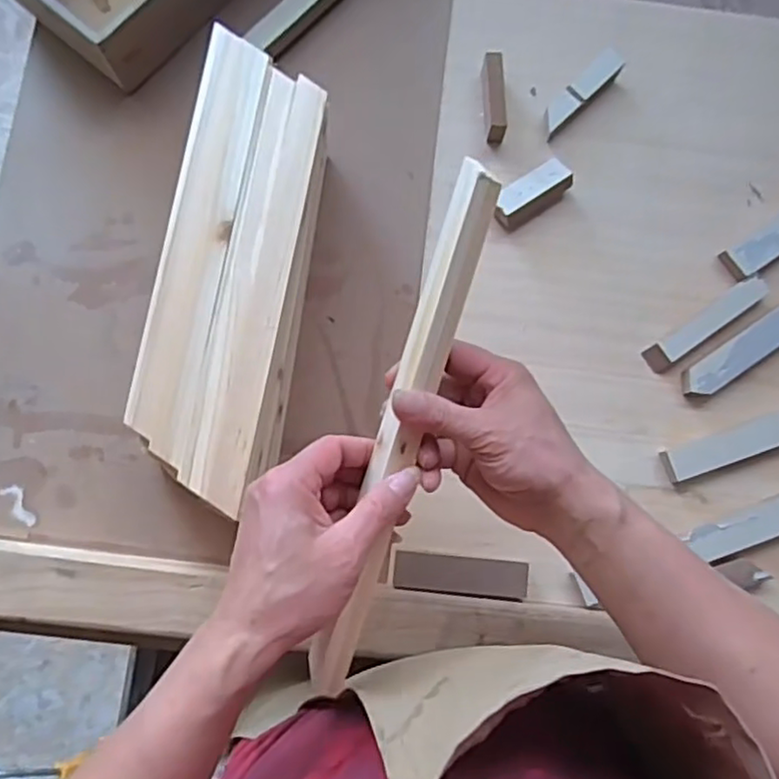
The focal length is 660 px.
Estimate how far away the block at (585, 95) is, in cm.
62.9
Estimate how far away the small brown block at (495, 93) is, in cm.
61.6
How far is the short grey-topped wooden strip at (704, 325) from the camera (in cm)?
60.0
